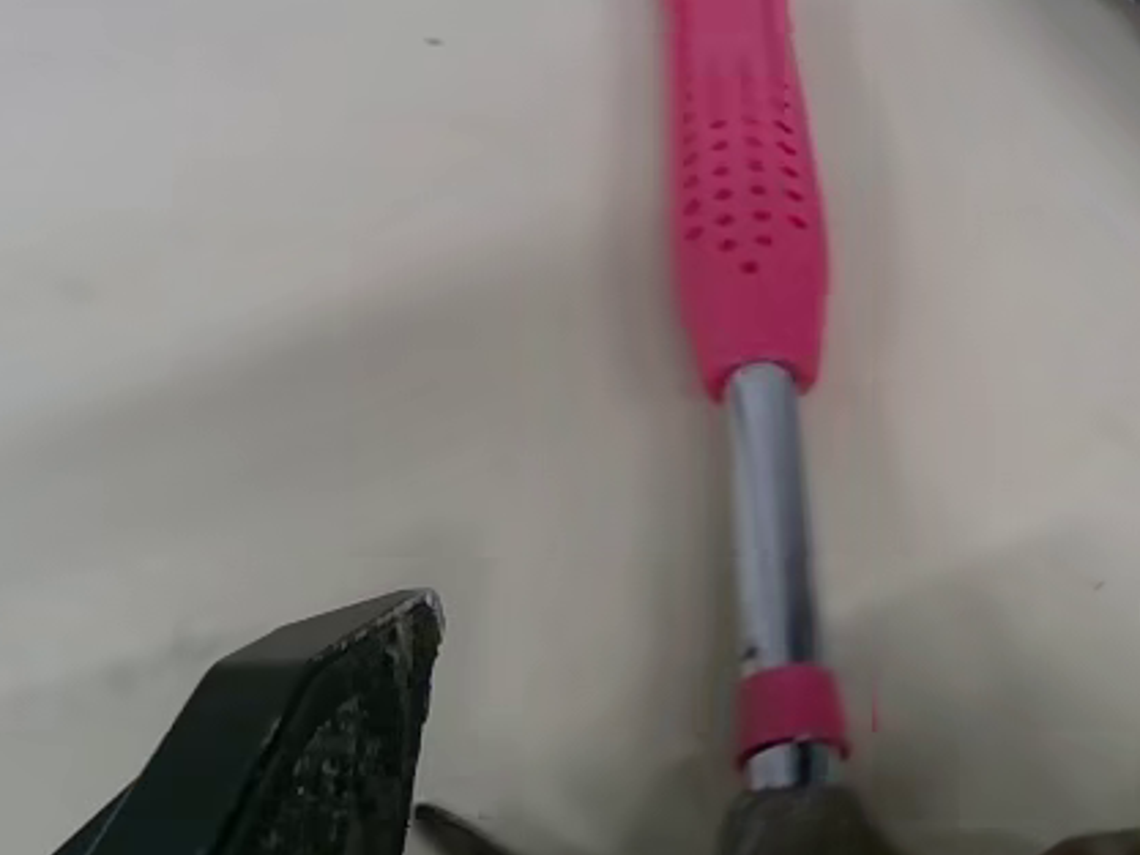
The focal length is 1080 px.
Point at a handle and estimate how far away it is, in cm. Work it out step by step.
Pixel: (747, 214)
Endpoints: (671, 151), (807, 137)
Size in pixels = √((807 - 671)² + (151 - 137)²) = 137 px
True size ≈ 1.9 cm
Distance = focal length · true size / size in pixels = 1080 · 1.9 / 137 = 15.0 cm
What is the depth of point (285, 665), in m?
0.07
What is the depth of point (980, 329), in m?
0.15
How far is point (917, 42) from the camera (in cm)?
17.8
